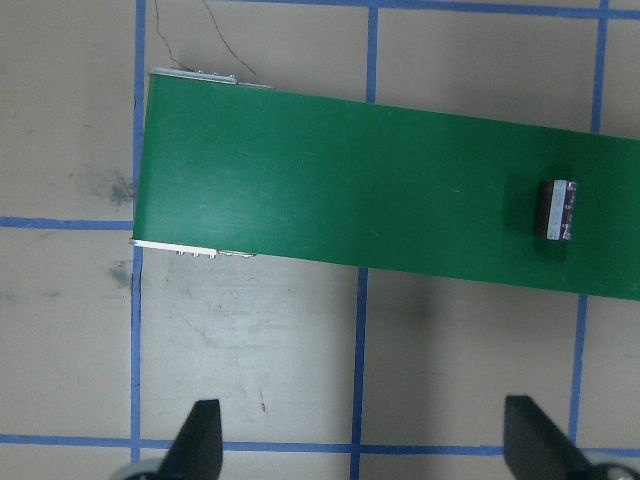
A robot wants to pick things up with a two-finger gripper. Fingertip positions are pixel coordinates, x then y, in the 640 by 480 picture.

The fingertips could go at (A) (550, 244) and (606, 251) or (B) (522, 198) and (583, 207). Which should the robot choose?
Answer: B

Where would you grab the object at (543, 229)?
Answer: [[529, 208], [576, 212]]

